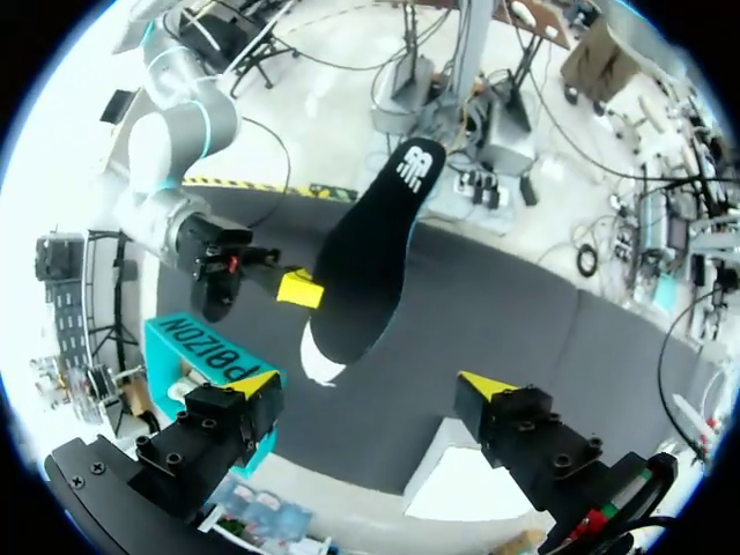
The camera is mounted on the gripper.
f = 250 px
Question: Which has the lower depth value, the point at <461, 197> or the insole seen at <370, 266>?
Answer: the insole seen at <370, 266>

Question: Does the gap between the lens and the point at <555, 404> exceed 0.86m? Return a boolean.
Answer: false

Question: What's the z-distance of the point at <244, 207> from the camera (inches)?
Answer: 21.0in

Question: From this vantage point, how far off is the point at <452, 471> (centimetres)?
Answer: 37.5cm

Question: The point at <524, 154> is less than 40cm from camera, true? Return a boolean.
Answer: false

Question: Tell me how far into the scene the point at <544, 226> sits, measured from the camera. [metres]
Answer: 1.066m

